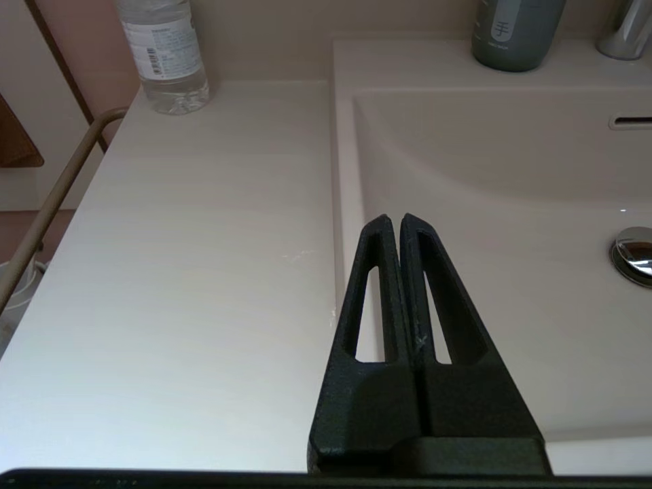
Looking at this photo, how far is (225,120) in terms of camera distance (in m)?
0.468

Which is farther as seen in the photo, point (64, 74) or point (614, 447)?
point (64, 74)

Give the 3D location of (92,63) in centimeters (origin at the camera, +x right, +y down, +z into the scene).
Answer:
(-26.7, -20.8, 52.1)

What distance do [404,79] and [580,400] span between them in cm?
31.8

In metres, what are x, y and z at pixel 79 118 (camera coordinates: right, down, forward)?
(-0.304, -0.156, 0.562)

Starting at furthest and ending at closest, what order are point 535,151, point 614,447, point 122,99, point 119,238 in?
1. point 122,99
2. point 535,151
3. point 119,238
4. point 614,447

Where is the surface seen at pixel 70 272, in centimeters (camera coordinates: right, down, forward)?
(-18.7, 2.1, 33.4)

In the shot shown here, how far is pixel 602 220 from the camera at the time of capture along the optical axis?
0.440m

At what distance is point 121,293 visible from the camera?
0.319 meters

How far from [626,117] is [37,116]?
0.665 m

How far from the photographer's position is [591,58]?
0.434m

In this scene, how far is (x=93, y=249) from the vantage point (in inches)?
13.73

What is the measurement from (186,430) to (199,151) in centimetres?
27.1

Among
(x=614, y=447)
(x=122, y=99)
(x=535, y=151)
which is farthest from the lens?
(x=122, y=99)

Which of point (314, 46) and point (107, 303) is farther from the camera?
point (314, 46)

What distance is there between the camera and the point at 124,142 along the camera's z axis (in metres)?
0.444

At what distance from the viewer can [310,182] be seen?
0.399 metres

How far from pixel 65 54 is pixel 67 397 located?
1.350ft

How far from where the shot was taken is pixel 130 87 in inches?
21.55

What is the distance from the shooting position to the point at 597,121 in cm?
41.4

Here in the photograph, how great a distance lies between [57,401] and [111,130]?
333mm

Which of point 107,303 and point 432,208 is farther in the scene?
point 432,208

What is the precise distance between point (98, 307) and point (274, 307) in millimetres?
122
